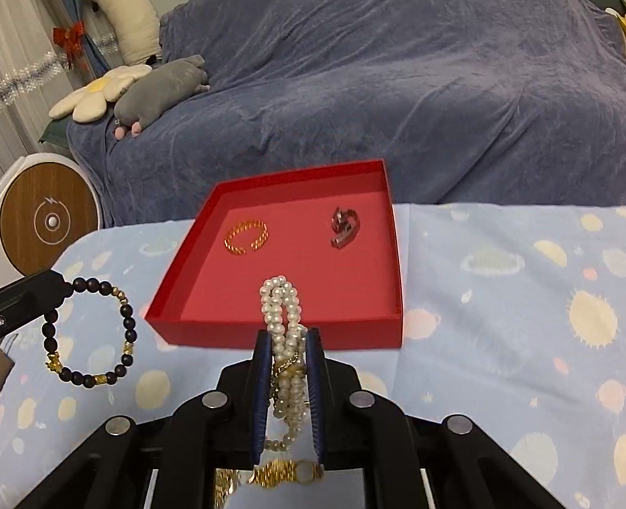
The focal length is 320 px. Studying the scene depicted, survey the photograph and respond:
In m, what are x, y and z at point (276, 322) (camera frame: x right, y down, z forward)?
(-0.014, 0.026, 0.122)

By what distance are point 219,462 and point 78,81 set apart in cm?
189.6

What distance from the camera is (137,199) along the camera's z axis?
1.06 meters

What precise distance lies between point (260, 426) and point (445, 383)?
0.670ft

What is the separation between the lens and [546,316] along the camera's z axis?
9.26 inches

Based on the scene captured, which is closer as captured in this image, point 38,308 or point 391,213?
point 38,308

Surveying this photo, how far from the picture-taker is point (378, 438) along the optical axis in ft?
0.21

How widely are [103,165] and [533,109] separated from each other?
4.747ft

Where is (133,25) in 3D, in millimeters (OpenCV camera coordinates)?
(-956, -1272, 1212)

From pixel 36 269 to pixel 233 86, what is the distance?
1.00m

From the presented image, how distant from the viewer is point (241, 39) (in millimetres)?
1145

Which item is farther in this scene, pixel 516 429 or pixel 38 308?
pixel 516 429

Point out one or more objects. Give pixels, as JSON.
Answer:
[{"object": "pearl bracelet", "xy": [283, 313]}]

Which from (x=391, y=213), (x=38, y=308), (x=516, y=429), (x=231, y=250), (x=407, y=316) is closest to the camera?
(x=38, y=308)

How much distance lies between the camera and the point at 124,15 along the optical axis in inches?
45.96

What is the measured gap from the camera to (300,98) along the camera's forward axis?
812 millimetres

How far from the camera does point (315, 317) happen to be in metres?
0.30

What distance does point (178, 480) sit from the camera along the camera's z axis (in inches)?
1.90
